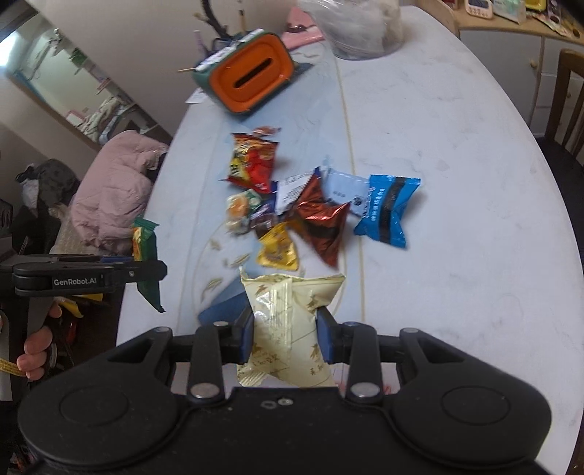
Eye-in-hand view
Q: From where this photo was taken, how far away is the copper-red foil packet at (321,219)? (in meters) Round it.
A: 0.31 meters
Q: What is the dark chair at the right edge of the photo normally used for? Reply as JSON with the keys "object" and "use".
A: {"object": "chair", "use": "sitting on"}
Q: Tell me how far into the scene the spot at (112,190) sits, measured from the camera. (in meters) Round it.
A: 0.89 meters
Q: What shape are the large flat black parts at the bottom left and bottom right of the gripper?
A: Round, like discs.
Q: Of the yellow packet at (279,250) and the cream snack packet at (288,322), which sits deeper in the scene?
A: the yellow packet
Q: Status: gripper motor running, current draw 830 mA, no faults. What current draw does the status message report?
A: The reported current draw is 830 mA.
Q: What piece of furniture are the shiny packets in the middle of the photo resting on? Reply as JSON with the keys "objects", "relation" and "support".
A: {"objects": "shiny packets", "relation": "on", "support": "white table"}
